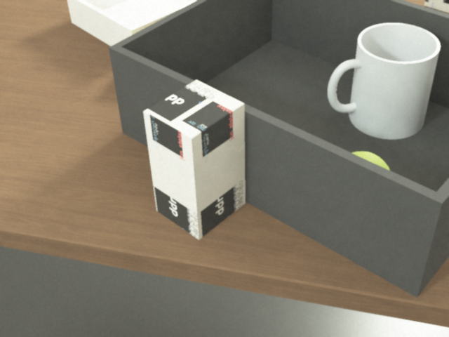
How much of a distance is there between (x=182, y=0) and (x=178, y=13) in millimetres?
300

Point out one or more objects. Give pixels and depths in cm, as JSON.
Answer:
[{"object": "mug", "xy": [388, 83], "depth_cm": 71.8}]

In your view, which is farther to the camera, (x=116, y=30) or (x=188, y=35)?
(x=116, y=30)

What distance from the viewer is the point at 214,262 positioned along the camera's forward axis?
0.632 metres

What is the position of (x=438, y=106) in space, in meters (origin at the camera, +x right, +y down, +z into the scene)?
(0.271, -0.079, 0.814)

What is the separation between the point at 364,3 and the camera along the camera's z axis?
81.2cm

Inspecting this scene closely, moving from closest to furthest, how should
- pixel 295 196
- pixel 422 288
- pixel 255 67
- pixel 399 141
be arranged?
pixel 422 288 < pixel 295 196 < pixel 399 141 < pixel 255 67

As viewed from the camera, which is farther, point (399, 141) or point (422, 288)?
point (399, 141)

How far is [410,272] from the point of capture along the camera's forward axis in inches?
22.85

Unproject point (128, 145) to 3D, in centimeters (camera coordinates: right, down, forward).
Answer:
(-11.6, -2.8, 77.5)

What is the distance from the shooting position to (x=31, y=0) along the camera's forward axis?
1082 millimetres

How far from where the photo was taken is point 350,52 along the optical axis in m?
0.867

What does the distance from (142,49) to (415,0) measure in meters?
0.520

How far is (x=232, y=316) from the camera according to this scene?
4.457ft

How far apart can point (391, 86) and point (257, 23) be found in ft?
0.850

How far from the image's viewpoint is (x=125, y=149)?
77.0cm

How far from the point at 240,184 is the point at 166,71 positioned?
14.1cm

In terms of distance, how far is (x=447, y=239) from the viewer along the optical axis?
0.588 metres
